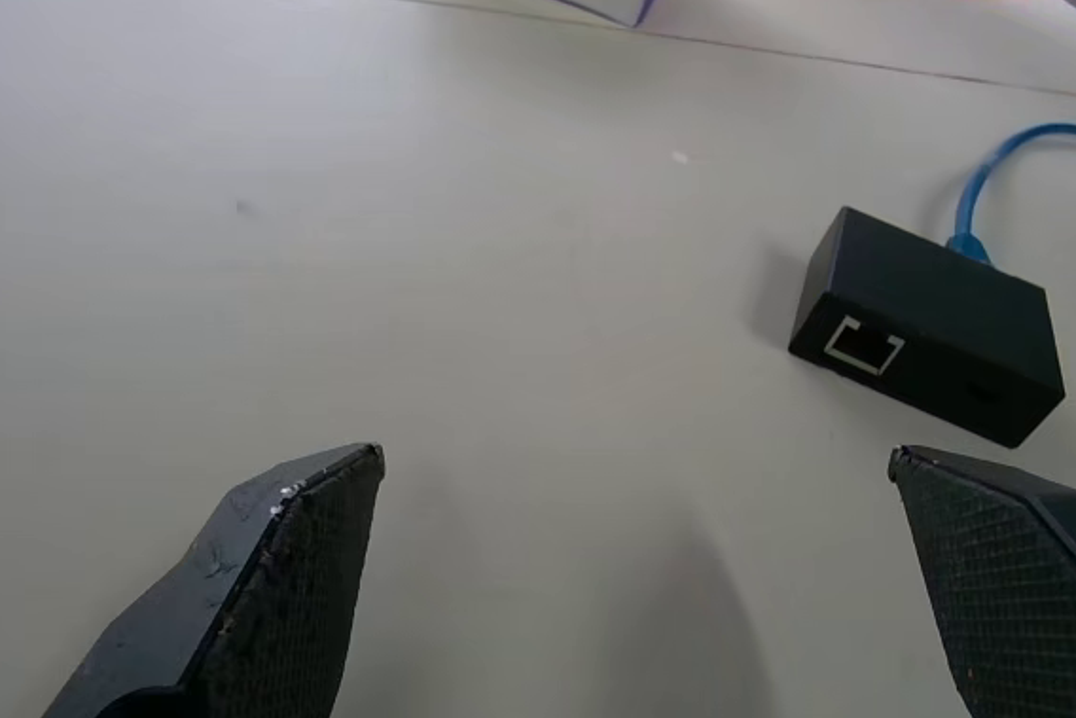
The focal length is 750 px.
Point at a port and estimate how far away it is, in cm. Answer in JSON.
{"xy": [859, 345], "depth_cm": 17.5}
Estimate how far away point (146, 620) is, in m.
0.062
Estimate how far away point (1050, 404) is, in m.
0.167
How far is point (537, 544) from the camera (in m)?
0.123
